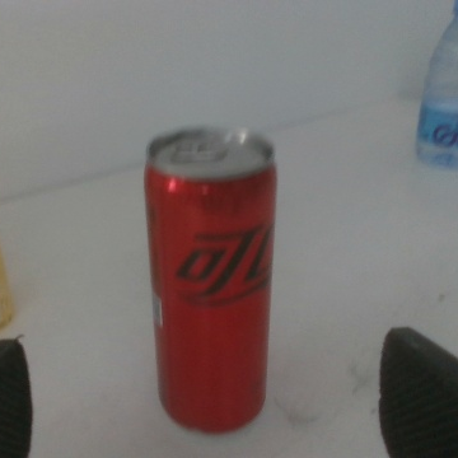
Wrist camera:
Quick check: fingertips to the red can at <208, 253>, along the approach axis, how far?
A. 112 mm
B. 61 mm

A

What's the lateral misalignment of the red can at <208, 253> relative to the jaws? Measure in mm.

right: 6 mm

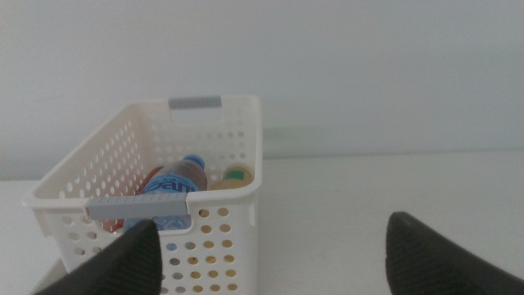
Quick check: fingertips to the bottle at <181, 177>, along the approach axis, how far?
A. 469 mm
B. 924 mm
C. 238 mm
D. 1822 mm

C

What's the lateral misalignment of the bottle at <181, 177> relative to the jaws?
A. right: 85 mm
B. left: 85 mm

B

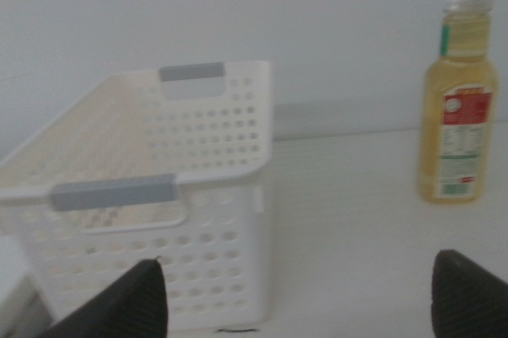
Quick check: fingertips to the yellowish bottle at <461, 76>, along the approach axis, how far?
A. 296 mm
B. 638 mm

A

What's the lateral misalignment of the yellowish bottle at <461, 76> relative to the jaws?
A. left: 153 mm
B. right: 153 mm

B

